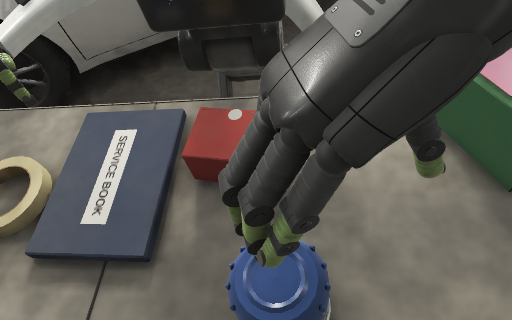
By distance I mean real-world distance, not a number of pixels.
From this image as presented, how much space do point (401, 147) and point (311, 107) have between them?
0.302m

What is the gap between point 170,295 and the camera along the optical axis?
0.350 meters

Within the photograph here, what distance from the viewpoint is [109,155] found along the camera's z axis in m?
0.442

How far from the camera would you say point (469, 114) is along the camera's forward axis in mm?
357

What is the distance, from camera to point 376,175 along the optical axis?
15.28 inches

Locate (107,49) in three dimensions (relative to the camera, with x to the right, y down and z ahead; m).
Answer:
(-0.827, -0.615, 2.006)

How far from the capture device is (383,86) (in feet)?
0.406

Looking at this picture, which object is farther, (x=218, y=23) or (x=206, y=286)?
(x=218, y=23)

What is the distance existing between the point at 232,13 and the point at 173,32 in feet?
4.954

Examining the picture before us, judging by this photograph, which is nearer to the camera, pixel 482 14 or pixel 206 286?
pixel 482 14

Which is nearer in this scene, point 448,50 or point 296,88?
point 448,50

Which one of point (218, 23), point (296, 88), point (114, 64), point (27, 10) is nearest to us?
point (296, 88)

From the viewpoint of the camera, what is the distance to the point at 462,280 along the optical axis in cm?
31.7

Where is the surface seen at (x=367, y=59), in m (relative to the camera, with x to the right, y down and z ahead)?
(0.040, -0.036, 0.128)

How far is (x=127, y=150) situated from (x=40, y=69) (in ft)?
6.715

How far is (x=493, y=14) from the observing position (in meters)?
0.112

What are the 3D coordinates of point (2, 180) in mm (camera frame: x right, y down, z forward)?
(-327, 26, 465)

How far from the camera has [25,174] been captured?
46.9cm

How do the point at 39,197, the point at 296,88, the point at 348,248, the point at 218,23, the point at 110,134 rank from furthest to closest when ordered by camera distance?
the point at 218,23
the point at 110,134
the point at 39,197
the point at 348,248
the point at 296,88

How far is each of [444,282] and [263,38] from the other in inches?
25.27

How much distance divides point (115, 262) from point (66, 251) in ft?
0.171

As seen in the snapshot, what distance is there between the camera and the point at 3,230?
409 mm

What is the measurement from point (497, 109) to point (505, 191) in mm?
89
